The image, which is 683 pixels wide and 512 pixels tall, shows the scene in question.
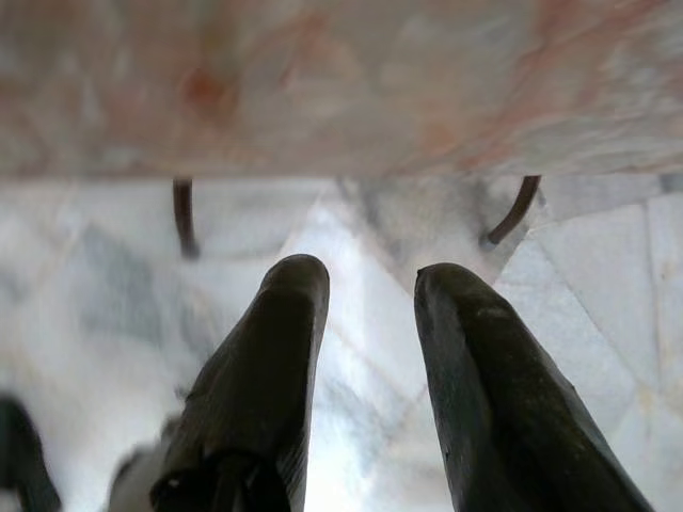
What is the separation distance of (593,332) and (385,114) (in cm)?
67.4

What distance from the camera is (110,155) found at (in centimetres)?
32.4

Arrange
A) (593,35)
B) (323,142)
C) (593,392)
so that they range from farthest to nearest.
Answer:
(593,392), (323,142), (593,35)

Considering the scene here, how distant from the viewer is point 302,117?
0.928 feet

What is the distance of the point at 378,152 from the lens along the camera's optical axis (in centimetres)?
36.4

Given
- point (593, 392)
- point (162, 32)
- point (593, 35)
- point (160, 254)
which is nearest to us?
point (162, 32)

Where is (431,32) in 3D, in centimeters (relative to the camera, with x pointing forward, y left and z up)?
(20.1, -4.3, 10.1)

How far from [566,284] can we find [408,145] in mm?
551

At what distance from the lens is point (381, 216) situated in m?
0.707

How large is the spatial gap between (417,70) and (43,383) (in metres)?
0.663

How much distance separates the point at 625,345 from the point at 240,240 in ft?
2.289

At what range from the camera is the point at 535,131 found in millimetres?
343

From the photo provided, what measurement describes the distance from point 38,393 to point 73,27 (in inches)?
24.00

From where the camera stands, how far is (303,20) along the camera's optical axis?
0.610ft

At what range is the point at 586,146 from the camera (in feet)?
1.273

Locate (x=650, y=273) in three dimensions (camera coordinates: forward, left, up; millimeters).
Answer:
(782, -569, -47)

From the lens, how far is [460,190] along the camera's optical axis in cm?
73.3

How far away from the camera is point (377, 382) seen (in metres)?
0.686

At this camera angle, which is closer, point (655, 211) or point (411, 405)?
point (411, 405)

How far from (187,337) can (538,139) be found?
1.757 feet

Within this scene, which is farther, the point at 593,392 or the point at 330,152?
the point at 593,392

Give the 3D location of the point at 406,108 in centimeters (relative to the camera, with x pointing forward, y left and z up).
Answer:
(28.0, -4.4, 9.1)

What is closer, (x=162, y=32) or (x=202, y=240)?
(x=162, y=32)
